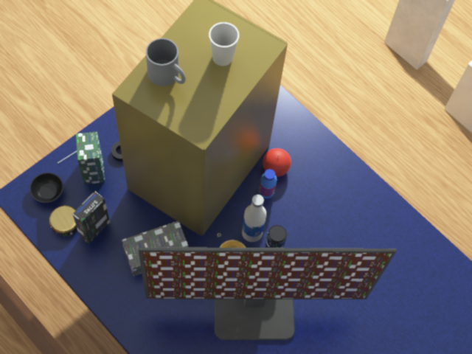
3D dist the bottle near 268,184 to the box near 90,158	0.51m.
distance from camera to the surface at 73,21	3.58m.
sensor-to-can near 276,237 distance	2.25m.
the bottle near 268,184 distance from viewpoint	2.36m.
